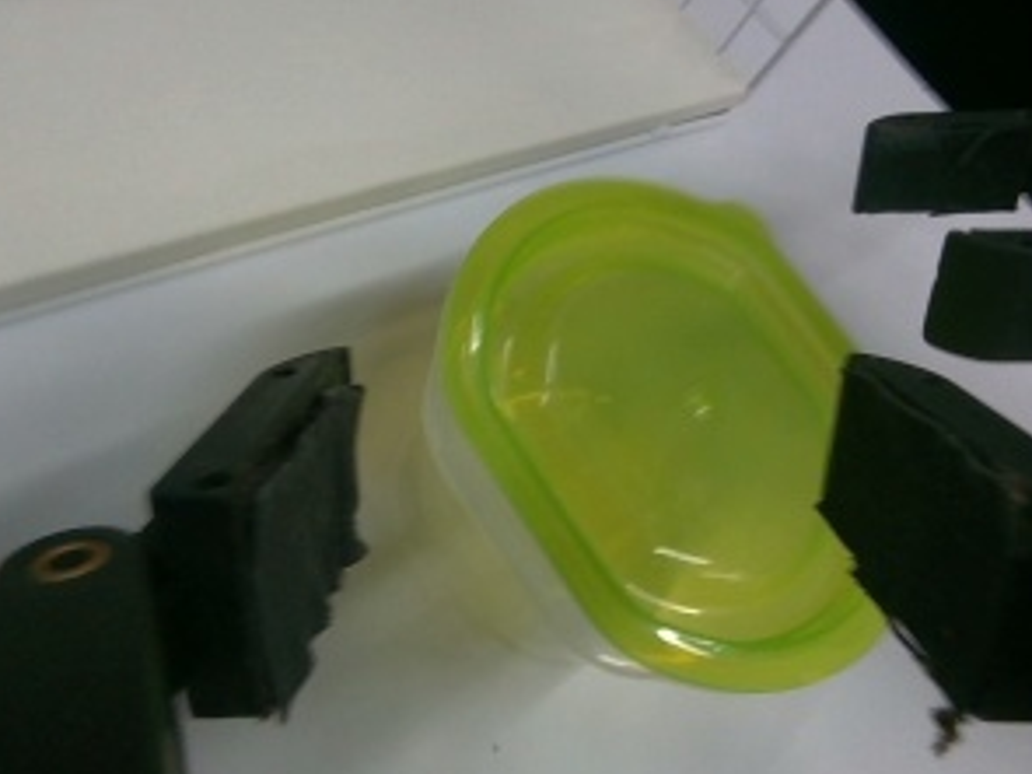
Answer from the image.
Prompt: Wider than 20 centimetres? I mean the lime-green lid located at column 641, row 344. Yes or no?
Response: No

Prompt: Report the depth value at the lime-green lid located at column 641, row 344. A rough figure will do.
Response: Roughly 15 centimetres from the viewpoint.

